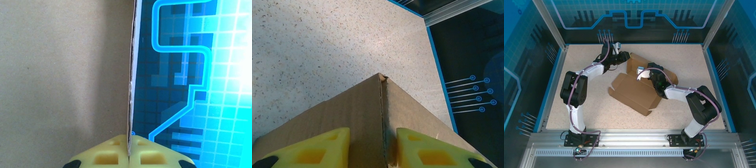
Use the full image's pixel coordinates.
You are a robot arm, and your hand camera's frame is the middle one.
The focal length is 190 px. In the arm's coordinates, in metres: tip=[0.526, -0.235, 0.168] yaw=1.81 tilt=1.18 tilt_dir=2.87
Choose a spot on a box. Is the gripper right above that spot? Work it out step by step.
Box: at (336, 119)
Spot straight below the gripper: (274, 145)
Gap right in the image ≈ -0.004 m
Gap up in the image ≈ 0.011 m
Image right, in the arm's axes = (cos(yaw), sin(yaw)) = (cos(1.81), sin(1.81)) = (-0.237, 0.972)
Image up, in the arm's axes = (-sin(yaw), cos(yaw)) = (-0.972, -0.237)
Move = gap right * image right + gap up * image up = -0.004 * (-0.237, 0.972) + 0.011 * (-0.972, -0.237) = (-0.010, -0.006) m
Goal = tip + move = (0.526, -0.235) + (-0.010, -0.006) = (0.516, -0.241) m
Length of the move = sqrt((-0.010)^2 + (-0.006)^2) = 0.012 m
Lined up (within 0.02 m)? 0.012 < 0.02, so yes
